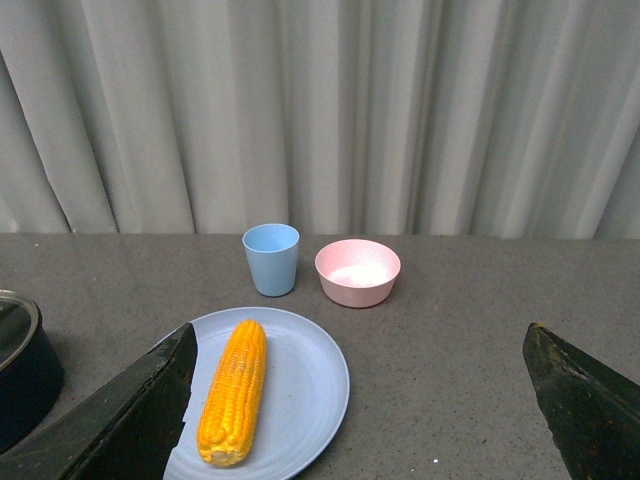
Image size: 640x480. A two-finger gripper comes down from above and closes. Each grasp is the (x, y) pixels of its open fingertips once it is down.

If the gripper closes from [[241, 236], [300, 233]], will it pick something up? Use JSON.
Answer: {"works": false, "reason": "misses"}

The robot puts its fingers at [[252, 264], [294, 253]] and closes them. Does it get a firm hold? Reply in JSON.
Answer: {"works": false, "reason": "too_narrow"}

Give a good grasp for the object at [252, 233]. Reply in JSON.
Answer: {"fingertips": [[239, 258], [304, 253]]}

